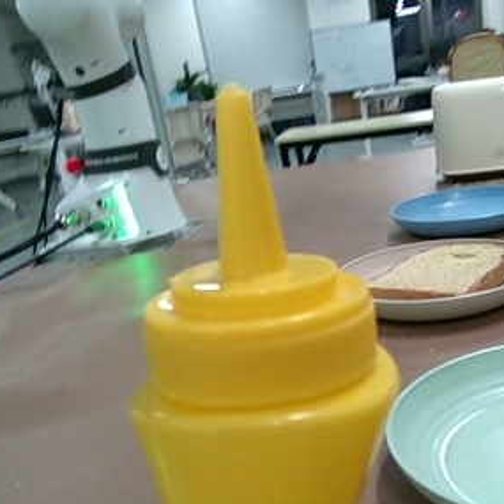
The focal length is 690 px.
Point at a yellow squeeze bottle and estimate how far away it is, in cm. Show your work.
Position in the image: (260, 407)
Edges: (135, 404), (367, 470)
Apparent size = sqrt((367 - 135)^2 + (470 - 404)^2) = 241 px
True size ≈ 3.8 cm
Distance from the camera = focal length * true size / apparent size = 690 * 3.8 / 241 = 10.9 cm
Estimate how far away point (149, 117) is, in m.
1.055
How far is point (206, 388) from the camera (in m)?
0.103
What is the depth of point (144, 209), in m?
1.050
